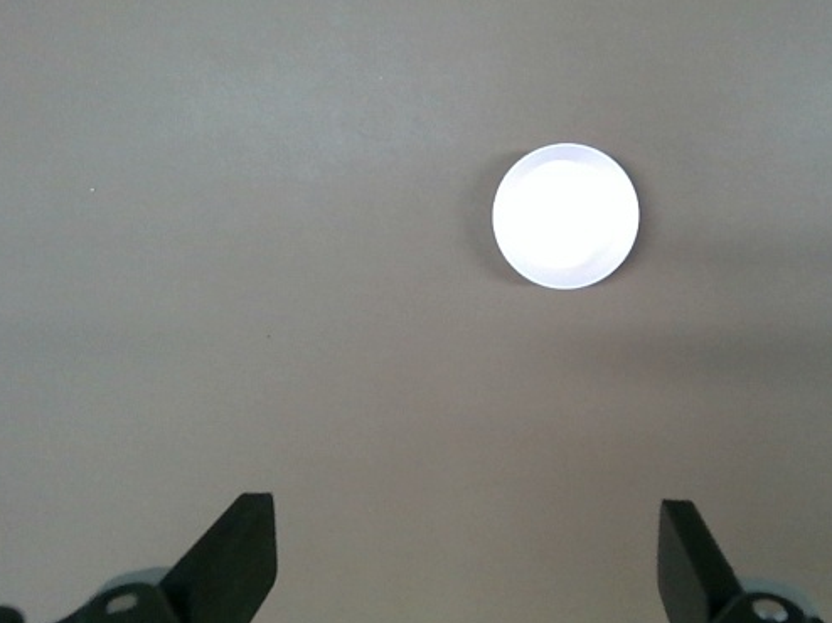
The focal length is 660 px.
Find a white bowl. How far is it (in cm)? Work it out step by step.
Position in the image: (566, 216)
Opposite edges: (492, 217), (639, 217)
Span in the image = 639 - 492 = 147 px
Physical span ≈ 12.4 cm
Depth = focal length · physical span / span in the image = 660 · 12.4 / 147 = 55.7 cm
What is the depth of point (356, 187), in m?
0.581
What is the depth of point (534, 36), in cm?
55.2
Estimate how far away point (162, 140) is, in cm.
58.0
